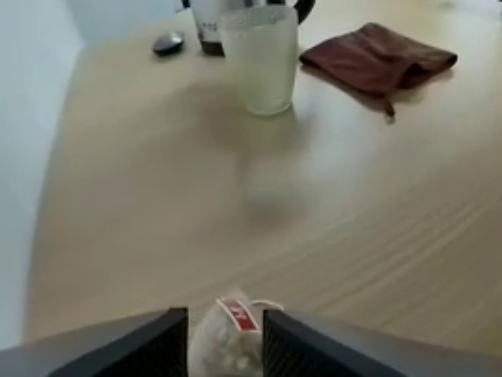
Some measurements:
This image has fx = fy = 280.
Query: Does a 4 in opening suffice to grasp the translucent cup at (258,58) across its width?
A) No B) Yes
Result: B
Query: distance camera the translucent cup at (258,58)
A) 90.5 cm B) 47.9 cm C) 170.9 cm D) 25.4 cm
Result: D
